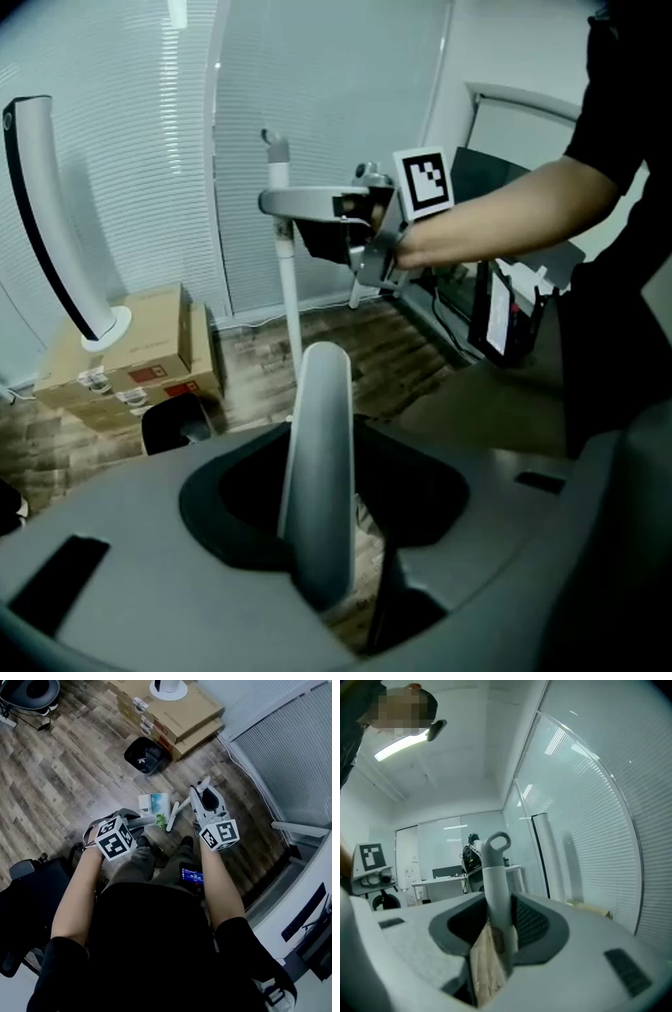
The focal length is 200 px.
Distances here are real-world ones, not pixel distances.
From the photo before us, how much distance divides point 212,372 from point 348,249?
682mm

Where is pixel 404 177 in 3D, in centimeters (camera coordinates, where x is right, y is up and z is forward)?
(6.6, 14.6, 15.0)

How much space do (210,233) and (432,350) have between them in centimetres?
147.6

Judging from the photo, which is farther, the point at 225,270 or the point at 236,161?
the point at 225,270

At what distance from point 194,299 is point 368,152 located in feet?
3.86

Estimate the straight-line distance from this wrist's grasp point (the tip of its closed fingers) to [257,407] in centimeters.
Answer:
83.9

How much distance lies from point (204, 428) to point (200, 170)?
1.03 m

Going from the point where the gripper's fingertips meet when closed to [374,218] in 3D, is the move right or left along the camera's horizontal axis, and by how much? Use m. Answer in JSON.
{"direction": "right", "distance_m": 0.041}

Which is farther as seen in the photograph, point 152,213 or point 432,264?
point 152,213

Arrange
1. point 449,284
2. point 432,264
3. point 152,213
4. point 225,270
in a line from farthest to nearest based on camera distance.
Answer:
point 449,284, point 225,270, point 152,213, point 432,264

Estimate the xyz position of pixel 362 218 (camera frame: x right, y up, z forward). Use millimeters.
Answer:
(28, 121, 186)

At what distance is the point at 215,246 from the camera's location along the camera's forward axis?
74.7 cm

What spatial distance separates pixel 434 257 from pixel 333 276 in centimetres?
111.8

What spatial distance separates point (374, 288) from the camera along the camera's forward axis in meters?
1.57

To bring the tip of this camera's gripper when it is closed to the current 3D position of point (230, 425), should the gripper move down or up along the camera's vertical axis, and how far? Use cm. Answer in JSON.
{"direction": "down", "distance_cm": 33.3}

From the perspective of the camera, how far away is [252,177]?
63.8 cm

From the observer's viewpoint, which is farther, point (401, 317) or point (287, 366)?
point (401, 317)

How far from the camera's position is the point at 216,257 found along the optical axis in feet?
2.57

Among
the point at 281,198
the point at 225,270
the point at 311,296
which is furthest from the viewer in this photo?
the point at 311,296

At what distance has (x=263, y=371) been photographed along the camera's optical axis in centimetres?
95.3

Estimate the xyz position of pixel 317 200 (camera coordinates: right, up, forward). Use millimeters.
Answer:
(-16, 124, 157)

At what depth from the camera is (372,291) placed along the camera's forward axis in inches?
61.98

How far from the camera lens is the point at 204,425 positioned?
2.211 feet

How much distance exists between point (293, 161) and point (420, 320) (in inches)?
54.20

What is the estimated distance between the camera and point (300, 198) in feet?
0.51

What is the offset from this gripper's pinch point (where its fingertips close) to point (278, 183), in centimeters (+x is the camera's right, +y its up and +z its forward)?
(-5.3, 19.9, 4.5)

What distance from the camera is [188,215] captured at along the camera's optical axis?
1.983ft
